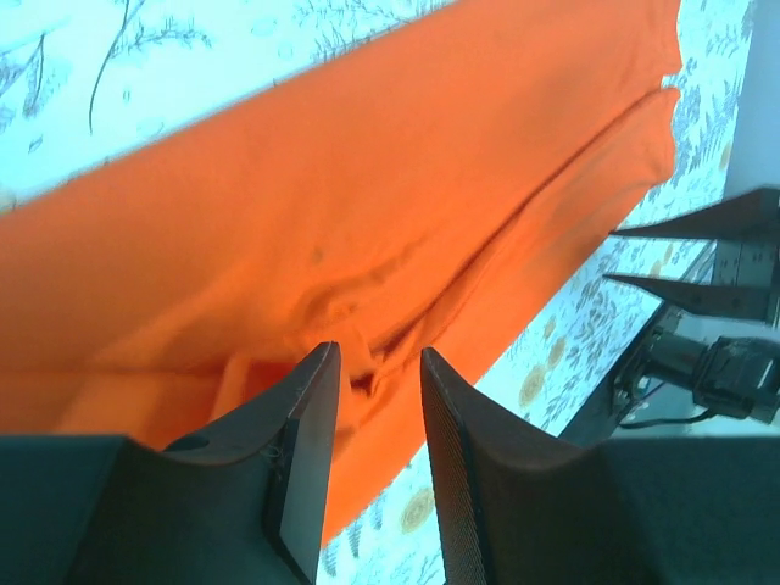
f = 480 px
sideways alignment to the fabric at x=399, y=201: 1.0 centimetres to the right
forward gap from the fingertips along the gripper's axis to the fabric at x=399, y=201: 10.6 centimetres
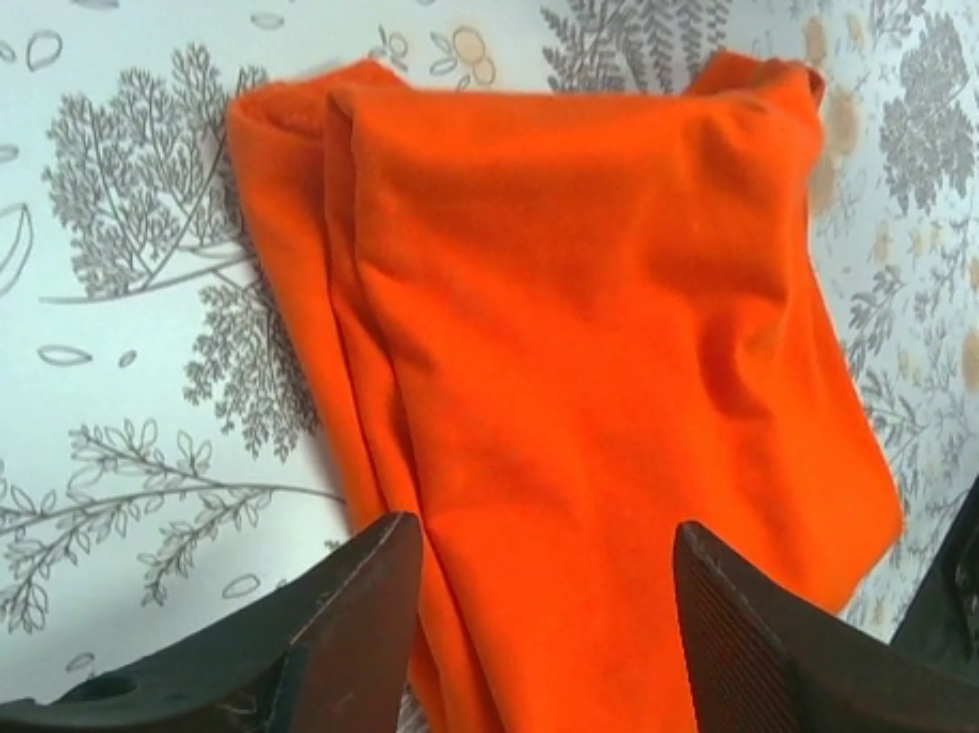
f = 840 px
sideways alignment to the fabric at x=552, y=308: 0.2 centimetres to the right
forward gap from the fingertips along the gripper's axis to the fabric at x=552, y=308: 8.0 centimetres
